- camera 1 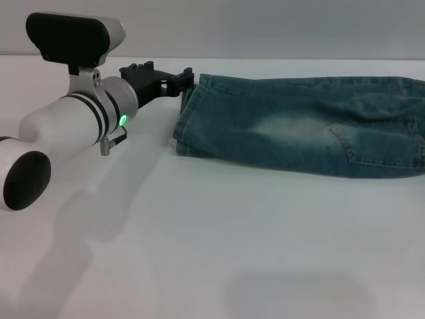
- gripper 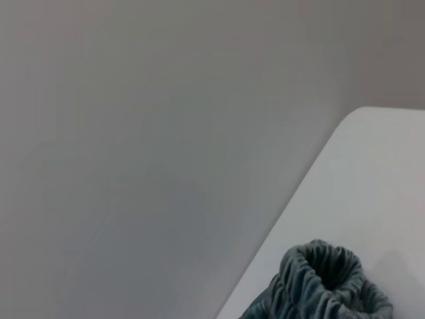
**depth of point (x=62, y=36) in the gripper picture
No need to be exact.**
286 millimetres.

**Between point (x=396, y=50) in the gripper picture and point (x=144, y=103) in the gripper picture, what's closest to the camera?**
Point (x=144, y=103) in the gripper picture.

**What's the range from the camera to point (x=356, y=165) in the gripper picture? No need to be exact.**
342 millimetres.

